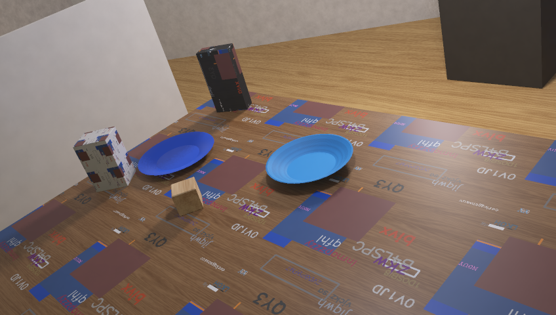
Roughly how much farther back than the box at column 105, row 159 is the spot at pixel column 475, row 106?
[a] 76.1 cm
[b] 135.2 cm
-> [b]
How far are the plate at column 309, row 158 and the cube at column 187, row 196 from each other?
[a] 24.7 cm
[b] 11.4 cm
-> [a]
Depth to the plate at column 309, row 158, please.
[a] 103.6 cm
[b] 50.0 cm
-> [a]
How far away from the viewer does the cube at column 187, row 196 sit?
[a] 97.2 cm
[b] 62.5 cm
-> [a]
